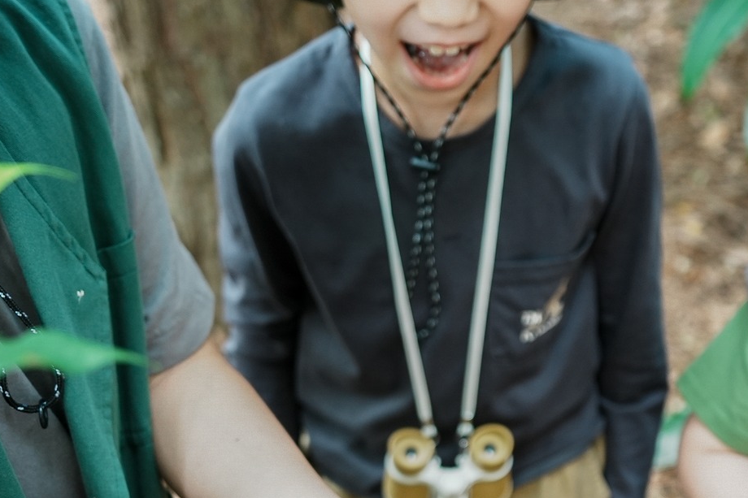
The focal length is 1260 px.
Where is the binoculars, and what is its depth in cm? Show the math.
Position in the image: (447, 482)
Edges: (384, 480), (510, 466)
Span in the image = √((510 − 384)² + (480 − 466)²) = 127 px
Actual span ≈ 8.6 cm
Depth = focal length × actual span ÷ span in the image = 1260 × 8.6 ÷ 127 = 85.3 cm
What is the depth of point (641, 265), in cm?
87.7
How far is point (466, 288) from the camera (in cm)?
83.8
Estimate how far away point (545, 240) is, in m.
0.830
